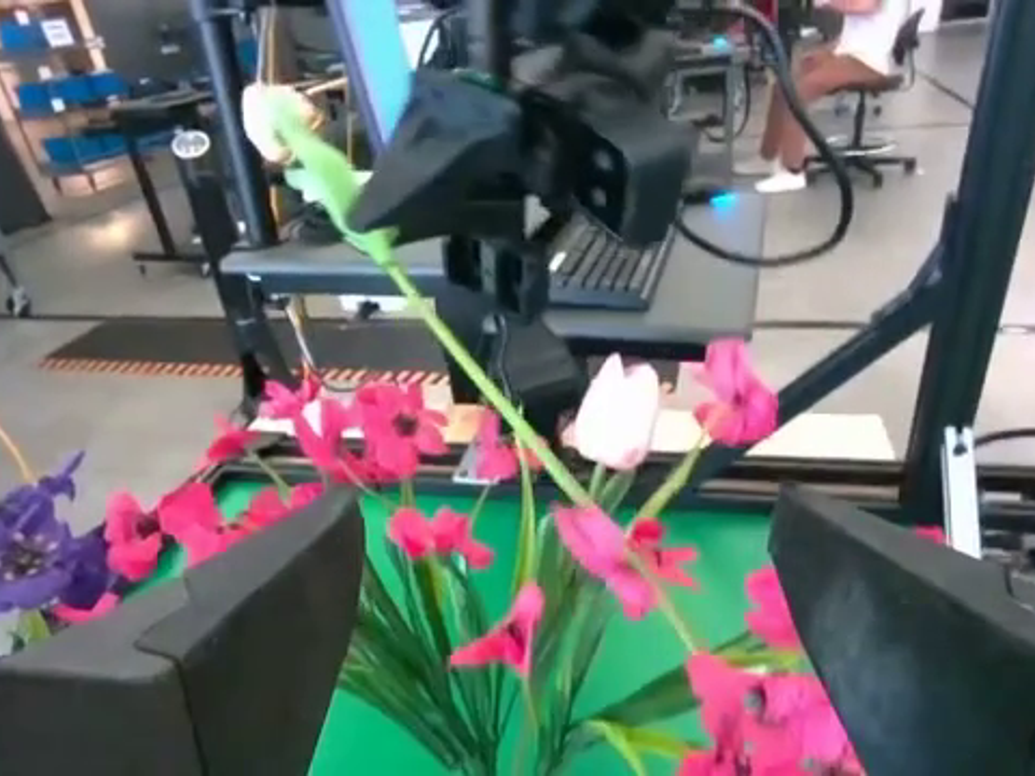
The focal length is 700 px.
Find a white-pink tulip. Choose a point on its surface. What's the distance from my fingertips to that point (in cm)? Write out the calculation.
Where the fingertips would meet: pixel (573, 516), depth: about 11.0 cm
White-pink tulip: pixel (615, 423), depth: about 28.5 cm
Forward = object depth - fingertip depth = 28.5 - 11.0 = 17.5 cm
Right of the fingertips: about 3.3 cm
Down from the fingertips: about -0.7 cm
Distance = sqrt(forward^2 + right^2 + down^2) = sqrt(17.5^2 + 3.3^2 + (-0.7)^2) = 17.8 cm
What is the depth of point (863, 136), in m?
4.54
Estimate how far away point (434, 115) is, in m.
0.29
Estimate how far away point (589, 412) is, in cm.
29.8
